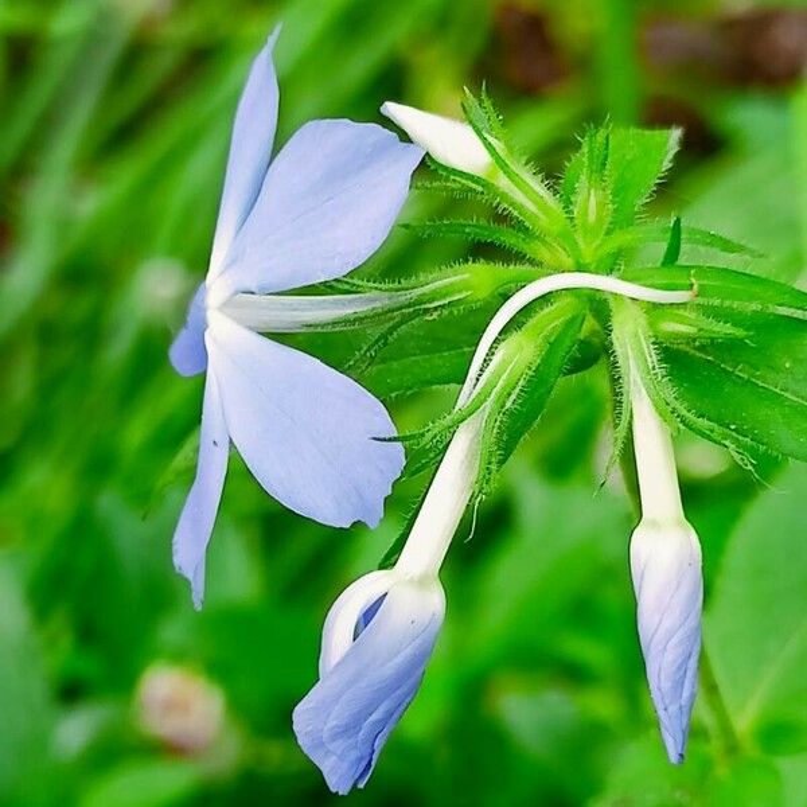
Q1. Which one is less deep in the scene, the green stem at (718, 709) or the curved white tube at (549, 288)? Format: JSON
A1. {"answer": "curved white tube"}

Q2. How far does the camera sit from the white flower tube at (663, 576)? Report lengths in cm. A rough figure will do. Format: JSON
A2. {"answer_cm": 10}

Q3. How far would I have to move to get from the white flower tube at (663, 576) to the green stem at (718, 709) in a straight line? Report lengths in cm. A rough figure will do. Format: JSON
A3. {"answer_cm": 3}

